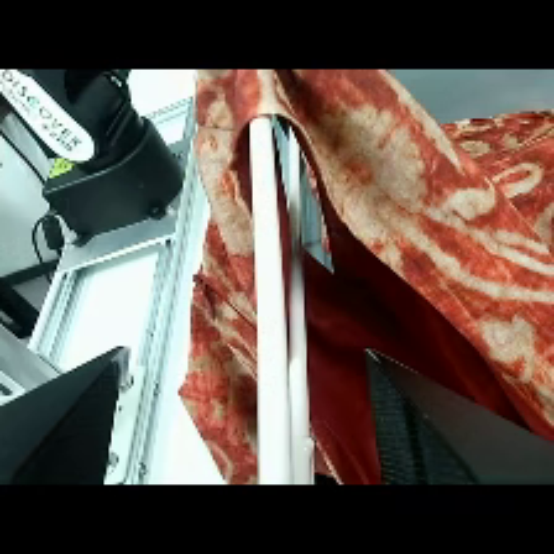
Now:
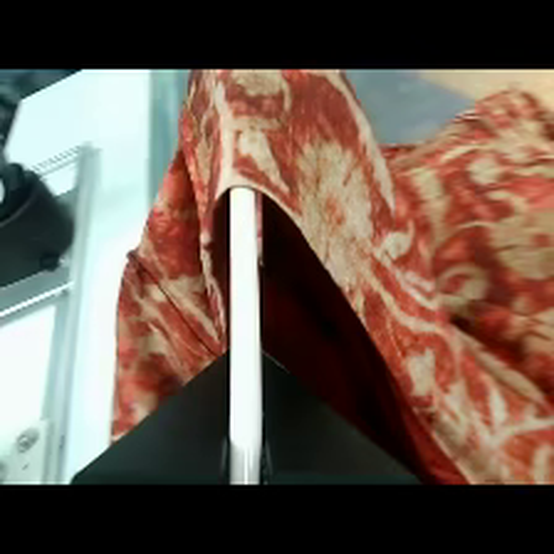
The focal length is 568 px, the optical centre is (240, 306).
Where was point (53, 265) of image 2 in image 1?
[159, 214]
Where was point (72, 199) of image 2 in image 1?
[181, 149]
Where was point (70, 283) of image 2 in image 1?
[174, 233]
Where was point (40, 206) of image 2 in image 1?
[149, 154]
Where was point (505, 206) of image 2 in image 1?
out of view
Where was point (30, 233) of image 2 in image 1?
[139, 180]
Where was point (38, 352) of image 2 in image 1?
[139, 299]
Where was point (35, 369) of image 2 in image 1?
[135, 316]
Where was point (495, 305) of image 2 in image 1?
out of view
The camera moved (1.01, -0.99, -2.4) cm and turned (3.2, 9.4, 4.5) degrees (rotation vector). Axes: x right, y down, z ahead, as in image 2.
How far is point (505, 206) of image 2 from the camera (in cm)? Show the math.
Same point in image 1: out of view, so can't triangulate
Depth ≈ 36.6 cm
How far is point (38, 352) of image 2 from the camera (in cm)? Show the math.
Same point in image 1: (139, 299)
Lens distortion: small
With the camera's turn undone = (139, 299) rotated by (-3.2, -9.4, -4.5) degrees = (40, 343)
Disparity in y = 343 − 352 = -9 px, too small to triangulate
Depth ≈ 56.6 cm
